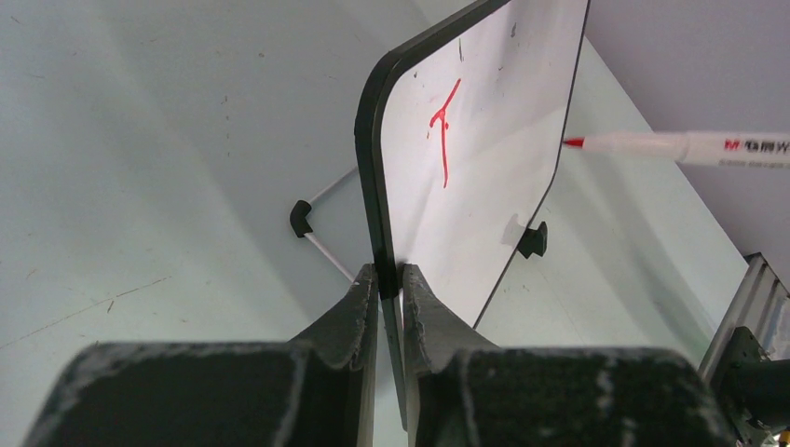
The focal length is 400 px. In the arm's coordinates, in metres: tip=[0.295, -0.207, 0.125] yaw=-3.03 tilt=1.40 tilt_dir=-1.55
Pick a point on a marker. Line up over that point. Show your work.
Marker: at (695, 148)
Spot straight below the gripper: (303, 340)
Offset right in the image: about 0.059 m
Offset up in the image: about 0.022 m
Image right, in the arm's axes = (cos(yaw), sin(yaw)) = (cos(-3.03), sin(-3.03)) = (-0.994, -0.111)
Image up, in the arm's axes = (-sin(yaw), cos(yaw)) = (0.111, -0.994)
Move = offset right * image right + offset up * image up = 0.059 * (-0.994, -0.111) + 0.022 * (0.111, -0.994) = (-0.056, -0.028) m
New position = tip + move = (0.295, -0.207) + (-0.056, -0.028) = (0.239, -0.235) m
Distance to move = sqrt((-0.056)^2 + (-0.028)^2) = 0.063 m
Lined up before moving (within 0.02 m)? 0.063 >= 0.02, so no
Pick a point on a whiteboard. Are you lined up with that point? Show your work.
Whiteboard: at (462, 112)
Spot straight below the gripper: (303, 340)
Offset right in the image: about 0.014 m
Offset up in the image: about 0.061 m
Image right, in the arm's axes = (cos(yaw), sin(yaw)) = (cos(-3.03), sin(-3.03)) = (-0.994, -0.111)
Image up, in the arm's axes = (-sin(yaw), cos(yaw)) = (0.111, -0.994)
Move = offset right * image right + offset up * image up = 0.014 * (-0.994, -0.111) + 0.061 * (0.111, -0.994) = (-0.007, -0.062) m
New position = tip + move = (0.295, -0.207) + (-0.007, -0.062) = (0.288, -0.269) m
Distance to move = sqrt((-0.007)^2 + (-0.062)^2) = 0.062 m
Lined up (within 0.02 m)? 0.062 >= 0.02, so no
